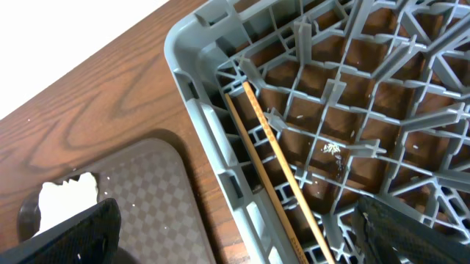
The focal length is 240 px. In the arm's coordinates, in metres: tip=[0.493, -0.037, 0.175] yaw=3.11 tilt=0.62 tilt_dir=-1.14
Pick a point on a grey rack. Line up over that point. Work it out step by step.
Grey rack: pixel (217, 39)
Spot straight below the gripper: (281, 181)
Offset right in the image ≈ -0.055 m
Offset up in the image ≈ 0.144 m
Image right, in the arm's axes = (cos(yaw), sin(yaw)) = (cos(3.11), sin(3.11)) = (-1.000, 0.032)
Image up, in the arm's axes = (-sin(yaw), cos(yaw)) = (-0.032, -1.000)
Move = offset right × image right + offset up × image up = -0.055 × (-1.000, 0.032) + 0.144 × (-0.032, -1.000) = (0.050, -0.146) m
Target = tip + move = (0.493, -0.037) + (0.050, -0.146) = (0.543, -0.183) m
Length of the move = √(0.050² + (-0.146)²) = 0.154 m
Lined up before moving (within 0.02 m)? 0.154 ≥ 0.02, so no
